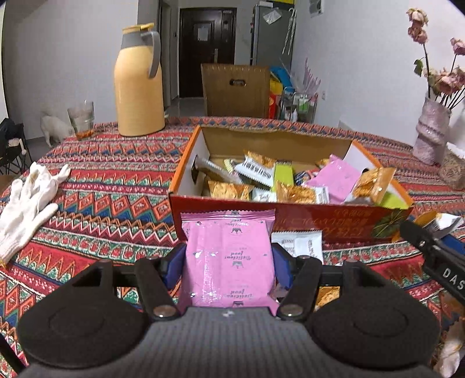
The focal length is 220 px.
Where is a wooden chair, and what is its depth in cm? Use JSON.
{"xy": [235, 87], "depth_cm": 110.2}
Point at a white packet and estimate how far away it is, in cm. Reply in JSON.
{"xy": [302, 247], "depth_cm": 24.0}
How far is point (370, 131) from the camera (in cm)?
110.1
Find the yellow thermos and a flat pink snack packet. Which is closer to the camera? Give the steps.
Yellow thermos: pixel (139, 84), depth ≈ 47.0 cm
Flat pink snack packet: pixel (230, 259), depth ≈ 12.9 cm
Depths: 12.9 < 47.0
Closer to the camera: flat pink snack packet
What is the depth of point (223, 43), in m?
3.826
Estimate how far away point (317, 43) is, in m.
1.680
